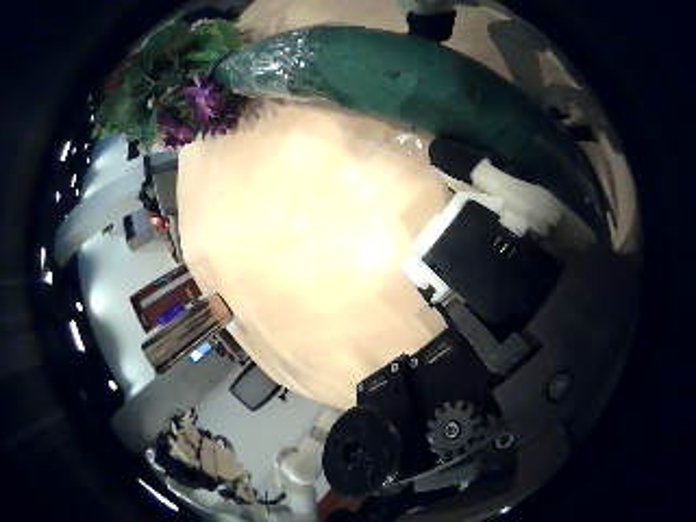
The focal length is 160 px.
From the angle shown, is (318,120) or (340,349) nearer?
(318,120)

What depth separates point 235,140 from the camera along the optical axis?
13.2 centimetres

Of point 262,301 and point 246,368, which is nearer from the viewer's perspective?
point 262,301

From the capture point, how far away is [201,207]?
240 mm

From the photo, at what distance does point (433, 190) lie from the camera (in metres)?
0.08

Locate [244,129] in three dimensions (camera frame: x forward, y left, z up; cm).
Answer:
(12.1, 9.9, 12.8)

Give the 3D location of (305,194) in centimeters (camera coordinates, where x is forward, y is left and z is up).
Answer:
(12.0, 2.9, 4.8)

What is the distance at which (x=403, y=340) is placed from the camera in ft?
0.44

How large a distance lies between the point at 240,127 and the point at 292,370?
0.48m

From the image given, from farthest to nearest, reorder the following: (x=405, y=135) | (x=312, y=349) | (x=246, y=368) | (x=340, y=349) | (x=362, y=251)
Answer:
(x=246, y=368), (x=312, y=349), (x=340, y=349), (x=362, y=251), (x=405, y=135)

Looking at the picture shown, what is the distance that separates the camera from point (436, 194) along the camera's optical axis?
79 mm

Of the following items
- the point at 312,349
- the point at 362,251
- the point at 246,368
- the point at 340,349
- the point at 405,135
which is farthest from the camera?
the point at 246,368

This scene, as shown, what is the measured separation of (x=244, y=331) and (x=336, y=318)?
0.41 metres

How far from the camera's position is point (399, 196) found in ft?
0.29

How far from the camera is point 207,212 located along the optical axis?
0.23 m

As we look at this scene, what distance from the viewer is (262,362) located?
0.52m

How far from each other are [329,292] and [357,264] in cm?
4.7

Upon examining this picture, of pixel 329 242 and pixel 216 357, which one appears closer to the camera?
pixel 329 242

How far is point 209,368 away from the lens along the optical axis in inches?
62.23

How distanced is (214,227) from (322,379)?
34.8cm

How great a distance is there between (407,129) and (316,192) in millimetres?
73

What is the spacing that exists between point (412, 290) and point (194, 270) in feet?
2.43

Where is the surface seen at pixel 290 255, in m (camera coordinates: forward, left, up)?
(0.159, 0.053, 0.002)
